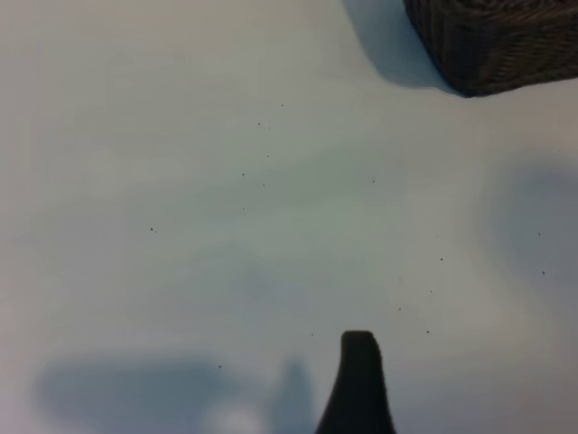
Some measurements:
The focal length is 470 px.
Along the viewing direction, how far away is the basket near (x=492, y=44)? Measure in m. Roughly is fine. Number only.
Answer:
0.28
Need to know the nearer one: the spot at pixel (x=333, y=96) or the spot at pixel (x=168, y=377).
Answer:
spot at pixel (x=168, y=377)
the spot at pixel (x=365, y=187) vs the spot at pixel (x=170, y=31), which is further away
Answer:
spot at pixel (x=170, y=31)
